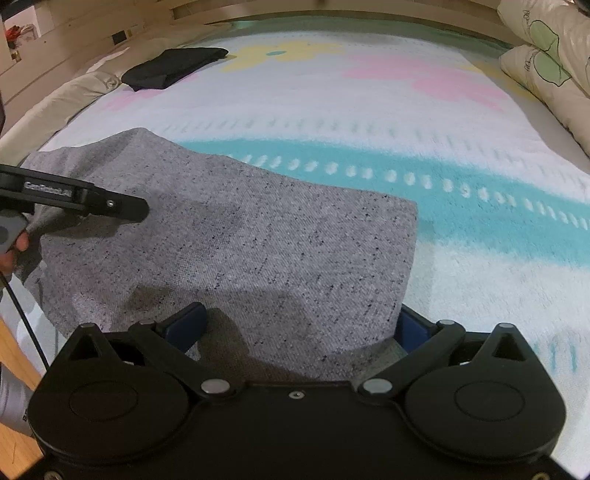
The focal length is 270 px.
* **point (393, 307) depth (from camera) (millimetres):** 127
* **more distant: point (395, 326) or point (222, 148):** point (222, 148)
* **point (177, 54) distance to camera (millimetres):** 580
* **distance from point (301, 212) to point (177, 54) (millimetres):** 728
